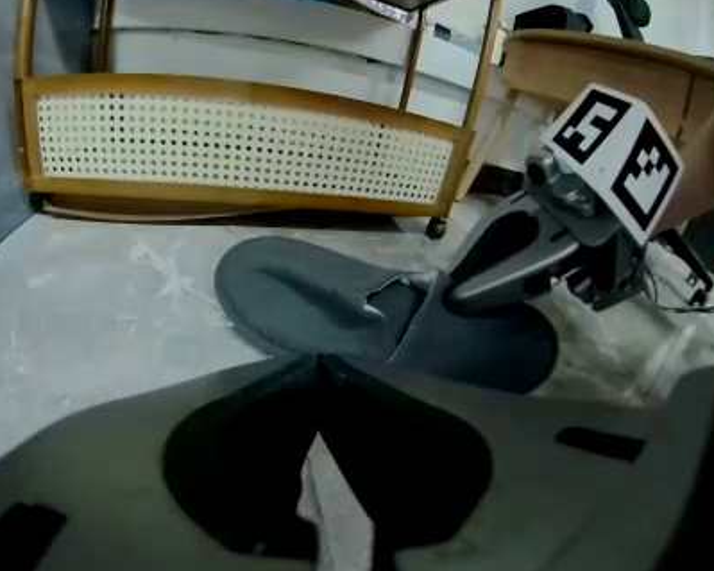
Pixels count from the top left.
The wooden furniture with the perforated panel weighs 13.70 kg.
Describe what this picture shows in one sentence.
A dark slipper lies on a pale floor between a gripper in the foreground and another gripper device with black-and-white markers, with wooden furniture behind.

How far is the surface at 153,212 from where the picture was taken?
about 29.0cm

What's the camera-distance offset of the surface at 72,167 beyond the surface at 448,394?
about 11.8cm

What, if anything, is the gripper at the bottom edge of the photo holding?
The gripper at the bottom edge isn't holding anything.

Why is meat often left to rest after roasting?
Resting helps the meat keep its juices when it is carved.

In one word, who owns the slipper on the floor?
Unknown

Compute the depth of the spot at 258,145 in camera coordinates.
about 27.3cm

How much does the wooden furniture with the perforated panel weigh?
It weighs 13.70 kg.

